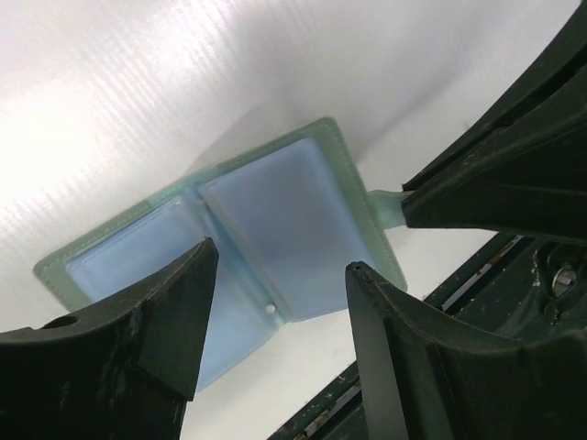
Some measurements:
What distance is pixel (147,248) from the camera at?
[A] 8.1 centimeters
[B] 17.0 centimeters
B

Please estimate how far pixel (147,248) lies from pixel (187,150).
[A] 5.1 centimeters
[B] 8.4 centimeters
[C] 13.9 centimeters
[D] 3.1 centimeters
A

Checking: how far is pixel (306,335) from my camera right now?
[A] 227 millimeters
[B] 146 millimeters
A

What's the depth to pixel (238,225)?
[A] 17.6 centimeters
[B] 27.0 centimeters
A

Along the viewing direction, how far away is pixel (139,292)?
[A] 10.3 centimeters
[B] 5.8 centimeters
A

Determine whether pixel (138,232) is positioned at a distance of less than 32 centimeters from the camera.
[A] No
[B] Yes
B

